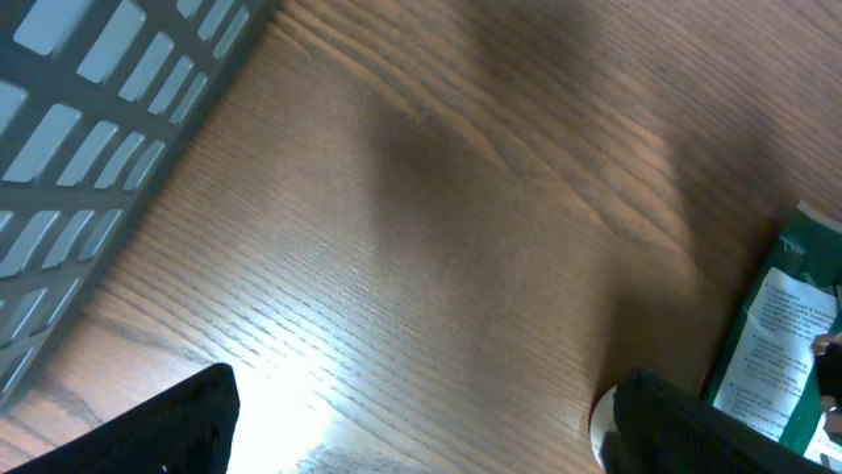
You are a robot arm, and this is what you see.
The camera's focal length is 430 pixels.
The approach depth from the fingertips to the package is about one hundred twenty-six millimetres.
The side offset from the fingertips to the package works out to two hundred thirteen millimetres right.
